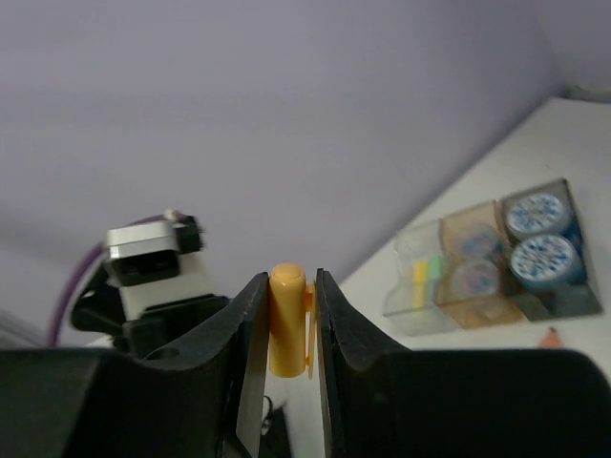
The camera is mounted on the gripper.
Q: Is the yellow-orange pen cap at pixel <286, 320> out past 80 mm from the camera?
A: Yep.
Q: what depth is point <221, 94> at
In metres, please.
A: 0.588 m.
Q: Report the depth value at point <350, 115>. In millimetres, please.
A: 643 mm.
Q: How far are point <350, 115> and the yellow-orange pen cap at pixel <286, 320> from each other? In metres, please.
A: 0.591 m.
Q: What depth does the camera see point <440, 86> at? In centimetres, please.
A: 65.2 cm.
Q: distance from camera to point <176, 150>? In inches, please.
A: 23.9 in.
